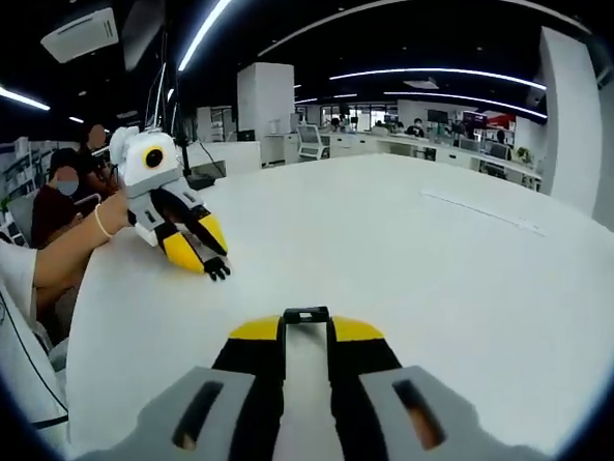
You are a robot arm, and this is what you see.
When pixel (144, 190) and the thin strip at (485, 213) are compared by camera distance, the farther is the thin strip at (485, 213).
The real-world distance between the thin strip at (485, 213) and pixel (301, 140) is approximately 3.428 m.
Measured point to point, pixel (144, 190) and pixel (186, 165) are 1.517 m apart.
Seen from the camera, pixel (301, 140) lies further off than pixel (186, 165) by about 1.938 m.
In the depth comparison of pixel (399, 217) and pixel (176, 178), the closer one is pixel (176, 178).
